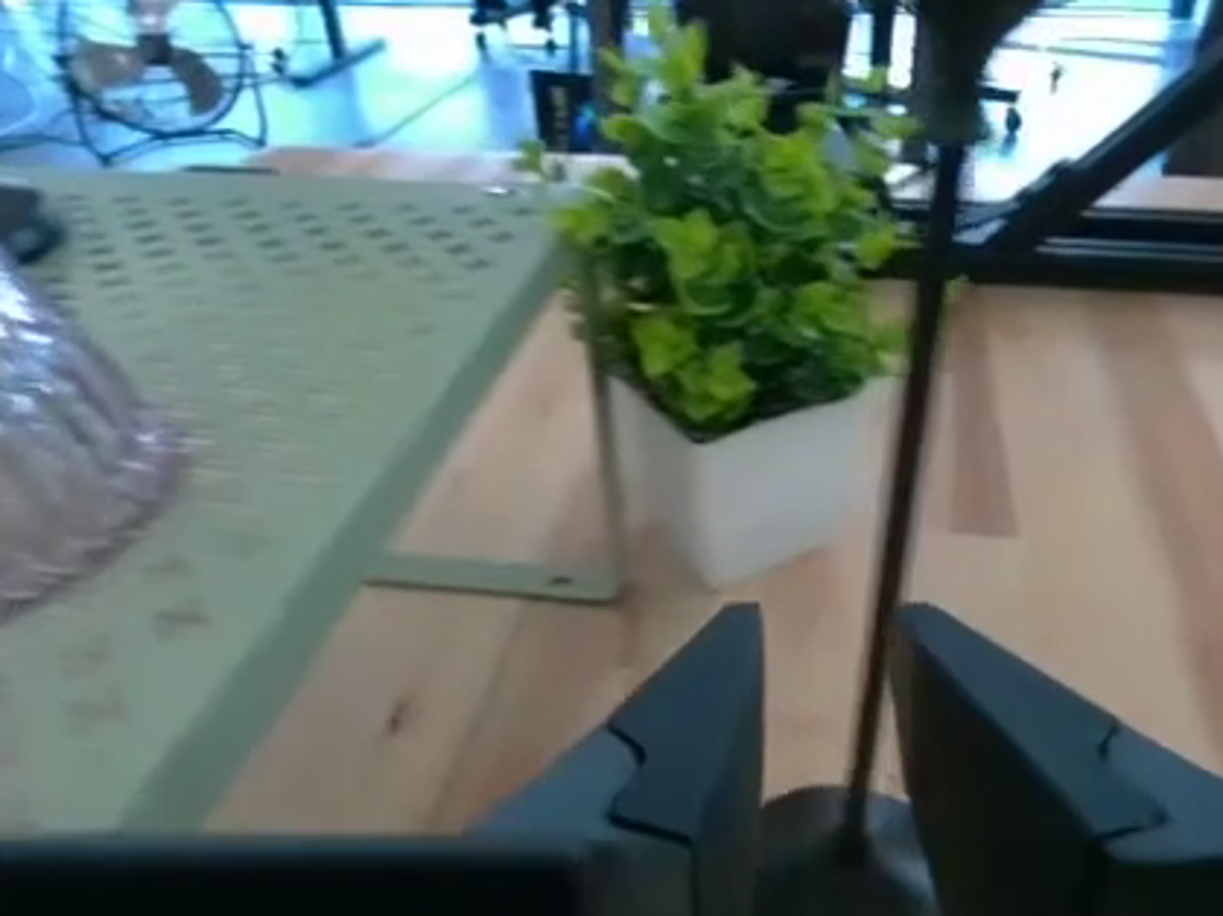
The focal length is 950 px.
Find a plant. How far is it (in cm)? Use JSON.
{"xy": [731, 234], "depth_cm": 23.8}
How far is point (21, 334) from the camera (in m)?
0.13
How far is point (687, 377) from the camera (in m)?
0.25
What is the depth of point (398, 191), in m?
0.26
